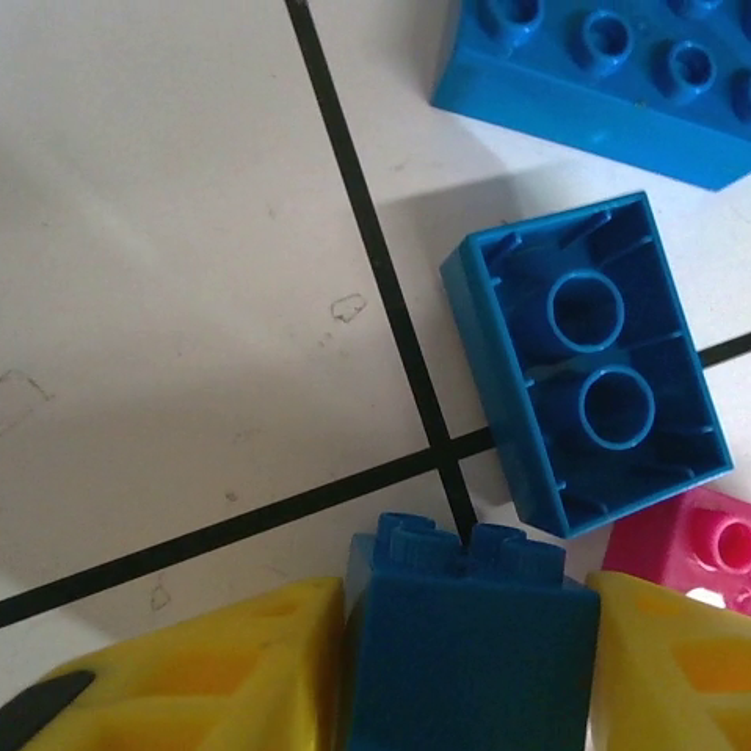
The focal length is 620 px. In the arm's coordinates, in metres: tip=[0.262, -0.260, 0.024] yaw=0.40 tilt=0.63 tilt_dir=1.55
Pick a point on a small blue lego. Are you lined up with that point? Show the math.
Small blue lego: at (469, 643)
Going straight down, the gripper lands at: (459, 605)
Offset right in the image ≈ -0.005 m
Offset up in the image ≈ 0.000 m
Image right, in the arm's axes = (cos(yaw), sin(yaw)) = (cos(0.40), sin(0.40)) = (0.921, 0.389)
Image up, in the arm's axes = (-sin(yaw), cos(yaw)) = (-0.389, 0.921)
Move = offset right · image right + offset up · image up = -0.005 · (0.921, 0.389) + 0.000 · (-0.389, 0.921) = (-0.005, -0.002) m
New position = tip + move = (0.262, -0.260) + (-0.005, -0.002) = (0.257, -0.262) m
Distance to move = √((-0.005)² + (-0.002)²) = 0.005 m
Lined up (within 0.02 m)? 0.005 < 0.02, so yes
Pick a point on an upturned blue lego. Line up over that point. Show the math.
Upturned blue lego: at (587, 361)
Going straight down, the gripper lands at: (459, 605)
Offset right in the image ≈ 0.021 m
Offset up in the image ≈ 0.038 m
Image right, in the arm's axes = (cos(yaw), sin(yaw)) = (cos(0.40), sin(0.40)) = (0.921, 0.389)
Image up, in the arm's axes = (-sin(yaw), cos(yaw)) = (-0.389, 0.921)
Move = offset right · image right + offset up · image up = 0.021 · (0.921, 0.389) + 0.038 · (-0.389, 0.921) = (0.005, 0.043) m
New position = tip + move = (0.262, -0.260) + (0.005, 0.043) = (0.267, -0.217) m
Distance to move = √(0.005² + 0.043²) = 0.043 m
Lined up before moving (within 0.02 m)? 0.043 ≥ 0.02, so no
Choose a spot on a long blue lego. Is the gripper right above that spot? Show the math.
Long blue lego: at (626, 71)
Going straight down, the gripper lands at: (459, 605)
Offset right in the image ≈ 0.028 m
Offset up in the image ≈ 0.088 m
Image right, in the arm's axes = (cos(yaw), sin(yaw)) = (cos(0.40), sin(0.40)) = (0.921, 0.389)
Image up, in the arm's axes = (-sin(yaw), cos(yaw)) = (-0.389, 0.921)
Move = offset right · image right + offset up · image up = 0.028 · (0.921, 0.389) + 0.088 · (-0.389, 0.921) = (-0.008, 0.092) m
New position = tip + move = (0.262, -0.260) + (-0.008, 0.092) = (0.254, -0.168) m
Distance to move = √((-0.008)² + 0.092²) = 0.092 m
Lined up (within 0.02 m)? 0.092 ≥ 0.02, so no
